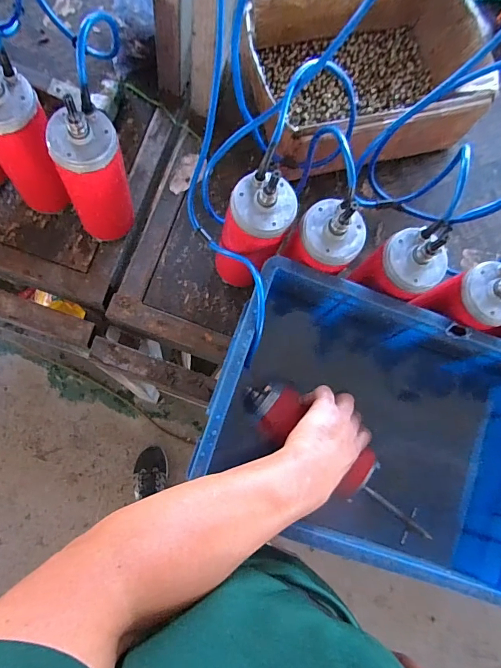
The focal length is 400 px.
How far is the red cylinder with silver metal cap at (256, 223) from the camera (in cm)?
50.8
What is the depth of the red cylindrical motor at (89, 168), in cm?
50.9
